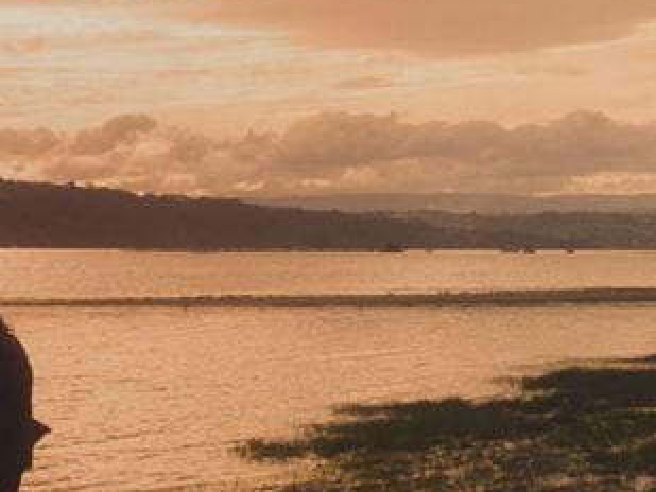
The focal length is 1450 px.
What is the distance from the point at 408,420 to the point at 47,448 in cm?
1236

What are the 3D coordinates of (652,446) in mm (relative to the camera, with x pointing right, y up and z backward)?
(8979, -5555, -40242)

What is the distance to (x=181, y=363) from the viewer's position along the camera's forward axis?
75.3 metres

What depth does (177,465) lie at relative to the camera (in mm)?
40495

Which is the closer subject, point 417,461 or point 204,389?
point 417,461

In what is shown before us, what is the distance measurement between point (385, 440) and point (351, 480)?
25.5ft

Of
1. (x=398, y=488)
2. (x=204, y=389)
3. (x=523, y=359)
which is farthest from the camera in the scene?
(x=523, y=359)

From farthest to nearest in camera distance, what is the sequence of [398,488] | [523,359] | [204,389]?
[523,359] > [204,389] > [398,488]

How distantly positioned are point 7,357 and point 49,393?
159 feet

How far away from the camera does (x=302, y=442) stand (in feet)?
146

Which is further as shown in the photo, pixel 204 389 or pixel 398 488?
pixel 204 389

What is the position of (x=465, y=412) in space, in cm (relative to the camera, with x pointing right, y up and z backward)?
(477, -577, -5031)

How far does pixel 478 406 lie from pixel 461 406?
67cm

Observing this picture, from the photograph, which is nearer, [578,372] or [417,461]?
[417,461]

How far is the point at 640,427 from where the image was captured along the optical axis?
148 ft

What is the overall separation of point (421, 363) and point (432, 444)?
32060 millimetres

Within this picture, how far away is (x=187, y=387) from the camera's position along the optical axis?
63.0 m

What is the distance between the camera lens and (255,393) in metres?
60.4

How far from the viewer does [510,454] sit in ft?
130

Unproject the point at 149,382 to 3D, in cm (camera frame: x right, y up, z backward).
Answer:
(-796, -613, -6485)

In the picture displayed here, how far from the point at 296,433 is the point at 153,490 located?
11.6 m

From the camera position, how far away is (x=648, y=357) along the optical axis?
74.4 m

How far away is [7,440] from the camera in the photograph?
1330 cm
